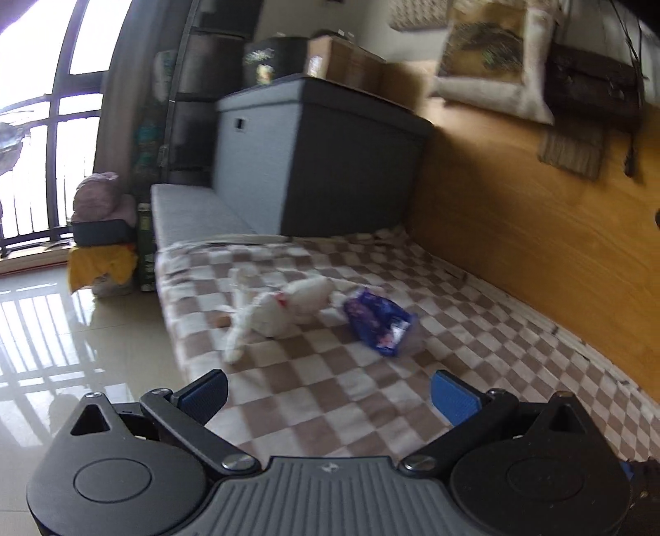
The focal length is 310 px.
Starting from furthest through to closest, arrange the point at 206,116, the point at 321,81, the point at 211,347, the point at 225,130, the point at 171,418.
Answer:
the point at 206,116 > the point at 225,130 > the point at 321,81 > the point at 211,347 > the point at 171,418

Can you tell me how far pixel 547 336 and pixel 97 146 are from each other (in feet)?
6.628

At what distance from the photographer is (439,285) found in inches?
24.30

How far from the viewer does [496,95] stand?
1.385ft

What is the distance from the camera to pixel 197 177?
1105mm

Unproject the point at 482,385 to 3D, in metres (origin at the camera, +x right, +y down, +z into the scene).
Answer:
(0.200, 0.112, 0.358)

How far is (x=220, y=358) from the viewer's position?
31.4 cm

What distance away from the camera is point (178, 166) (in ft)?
3.443

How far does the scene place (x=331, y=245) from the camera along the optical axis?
648mm

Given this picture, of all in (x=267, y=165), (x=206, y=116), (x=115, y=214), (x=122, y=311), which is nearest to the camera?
(x=267, y=165)

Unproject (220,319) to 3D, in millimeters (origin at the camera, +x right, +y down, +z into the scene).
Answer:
(-132, 24, 358)

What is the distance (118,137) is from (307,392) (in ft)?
5.598

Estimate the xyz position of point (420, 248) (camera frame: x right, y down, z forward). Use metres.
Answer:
(0.233, -0.134, 0.762)

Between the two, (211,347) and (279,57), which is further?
(279,57)

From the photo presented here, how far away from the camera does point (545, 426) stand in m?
0.065

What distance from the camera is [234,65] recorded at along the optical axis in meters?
0.910

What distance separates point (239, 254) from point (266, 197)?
0.188 meters

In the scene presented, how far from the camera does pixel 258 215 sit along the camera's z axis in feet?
2.250

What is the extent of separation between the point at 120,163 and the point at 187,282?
4.602ft

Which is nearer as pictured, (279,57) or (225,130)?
(279,57)

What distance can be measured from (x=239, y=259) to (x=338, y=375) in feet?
0.943

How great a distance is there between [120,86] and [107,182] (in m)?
0.613

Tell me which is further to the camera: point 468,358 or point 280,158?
point 280,158
